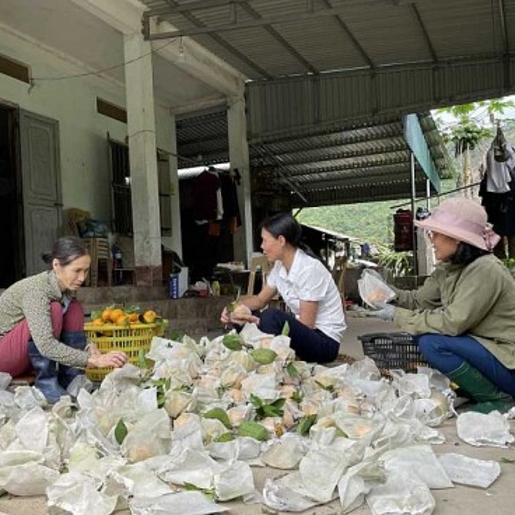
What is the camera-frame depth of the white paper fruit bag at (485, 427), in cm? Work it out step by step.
Edges: (456, 430), (511, 430)
Real span parallel to the image plane ≈ 22.8 cm
Span in the image = 511 − 456 = 55 px
Focal length ≈ 630 px
Depth = focal length × real span / span in the image = 630 × 22.8 / 55 = 261.2 cm
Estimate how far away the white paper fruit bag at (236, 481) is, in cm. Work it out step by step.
Edges: (213, 481), (254, 481)
Real span parallel to the image plane ≈ 12.5 cm
Span in the image = 254 − 213 = 41 px
Depth = focal length × real span / span in the image = 630 × 12.5 / 41 = 192.1 cm
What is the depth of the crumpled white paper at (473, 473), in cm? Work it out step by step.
Edges: (439, 460), (501, 473)
Real span parallel to the image plane ≈ 21.5 cm
Span in the image = √((501 − 439)² + (473 − 460)²) = 63 px
Depth = focal length × real span / span in the image = 630 × 21.5 / 63 = 215.0 cm
